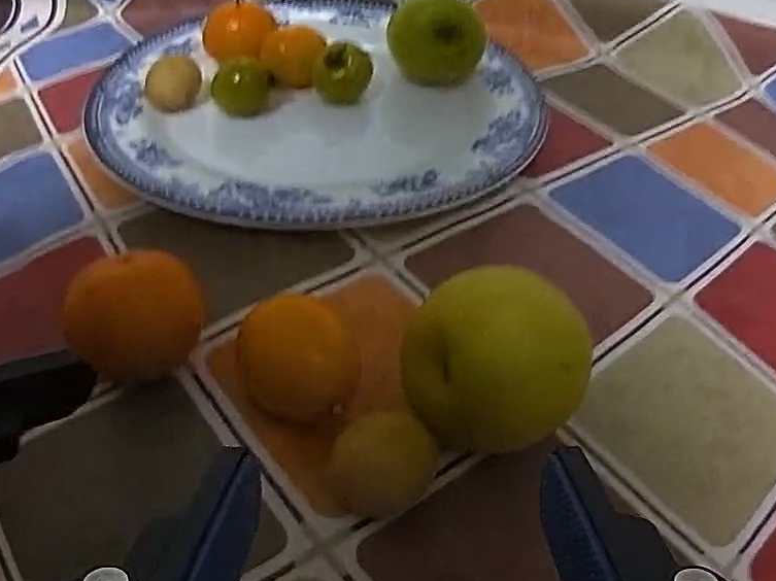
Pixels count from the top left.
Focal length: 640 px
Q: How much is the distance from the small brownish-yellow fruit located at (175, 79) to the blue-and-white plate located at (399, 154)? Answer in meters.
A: 0.112 m
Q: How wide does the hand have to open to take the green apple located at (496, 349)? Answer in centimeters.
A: 4.7 cm
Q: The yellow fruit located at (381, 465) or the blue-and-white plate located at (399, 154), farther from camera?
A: the blue-and-white plate
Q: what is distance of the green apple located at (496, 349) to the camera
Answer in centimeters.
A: 14.5 cm
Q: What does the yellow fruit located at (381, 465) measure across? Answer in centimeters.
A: 2.7 cm
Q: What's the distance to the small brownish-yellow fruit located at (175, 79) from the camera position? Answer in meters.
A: 0.272 m
